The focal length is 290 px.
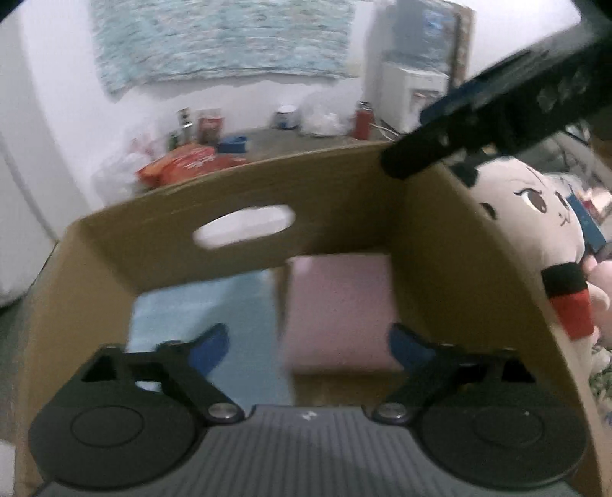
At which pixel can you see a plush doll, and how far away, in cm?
(536, 222), 15.1 cm

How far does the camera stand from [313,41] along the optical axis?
110.0 cm

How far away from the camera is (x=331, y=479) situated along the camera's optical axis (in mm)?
39

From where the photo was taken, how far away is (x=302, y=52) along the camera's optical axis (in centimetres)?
113.4

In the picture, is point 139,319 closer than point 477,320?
No

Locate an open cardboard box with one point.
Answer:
(344, 184)

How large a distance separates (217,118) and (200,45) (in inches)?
16.97

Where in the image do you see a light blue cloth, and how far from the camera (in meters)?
(214,306), 0.228 meters

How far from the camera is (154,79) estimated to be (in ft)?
3.40

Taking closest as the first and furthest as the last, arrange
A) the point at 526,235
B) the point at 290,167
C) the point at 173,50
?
1. the point at 526,235
2. the point at 290,167
3. the point at 173,50

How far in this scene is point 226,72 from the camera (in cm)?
112.9

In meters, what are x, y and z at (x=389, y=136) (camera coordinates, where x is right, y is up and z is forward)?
(0.472, 0.704, 1.478)

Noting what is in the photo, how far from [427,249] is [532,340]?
0.12m

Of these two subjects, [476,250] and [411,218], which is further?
[411,218]

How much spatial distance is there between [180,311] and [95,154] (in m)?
1.31

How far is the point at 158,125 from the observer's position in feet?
4.10

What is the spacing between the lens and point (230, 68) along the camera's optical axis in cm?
111.9

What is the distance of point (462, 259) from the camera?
0.17 meters

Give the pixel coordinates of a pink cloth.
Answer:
[340,310]

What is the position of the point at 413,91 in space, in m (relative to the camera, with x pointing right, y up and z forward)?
(0.531, 0.839, 1.172)

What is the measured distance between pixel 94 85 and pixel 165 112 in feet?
1.45
